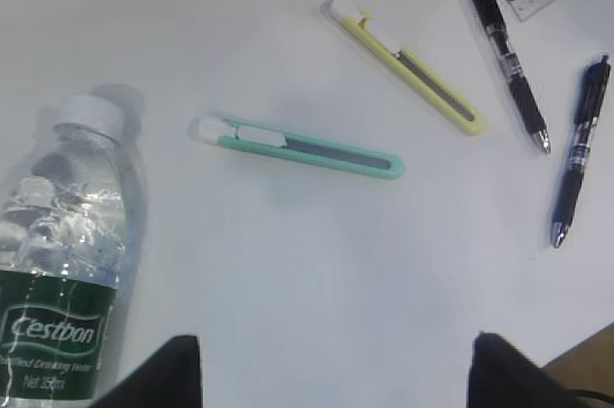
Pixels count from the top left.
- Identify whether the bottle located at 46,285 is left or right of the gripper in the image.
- Looks like left.
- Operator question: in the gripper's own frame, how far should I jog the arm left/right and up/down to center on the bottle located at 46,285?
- Go 0.129m to the left and 0.045m down.
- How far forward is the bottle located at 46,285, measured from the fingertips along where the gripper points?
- Something like 0.129m.
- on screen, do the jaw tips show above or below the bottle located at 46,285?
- The jaw tips appear below the bottle located at 46,285 in the photo.
